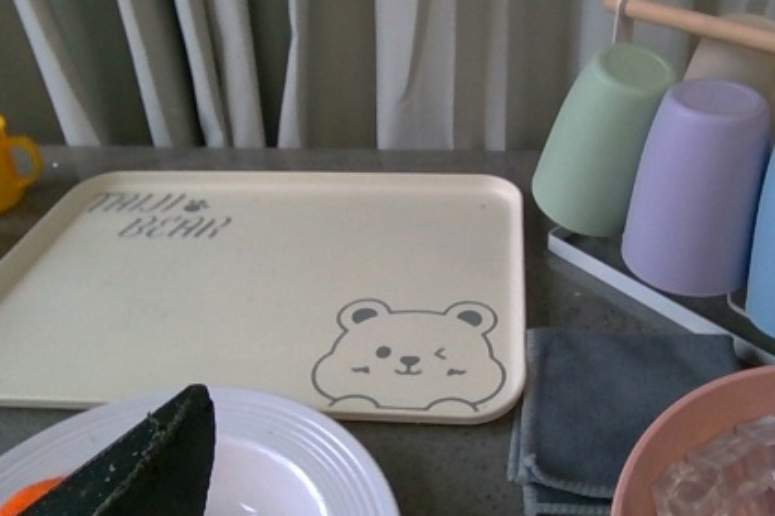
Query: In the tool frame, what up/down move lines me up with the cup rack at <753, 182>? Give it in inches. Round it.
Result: 4 down
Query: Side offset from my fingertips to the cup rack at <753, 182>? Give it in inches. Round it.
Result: 6 right
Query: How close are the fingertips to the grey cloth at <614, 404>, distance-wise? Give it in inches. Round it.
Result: 12
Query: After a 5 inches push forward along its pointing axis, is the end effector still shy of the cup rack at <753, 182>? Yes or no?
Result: Yes.
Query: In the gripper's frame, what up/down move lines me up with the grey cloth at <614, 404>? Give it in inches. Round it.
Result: 8 down
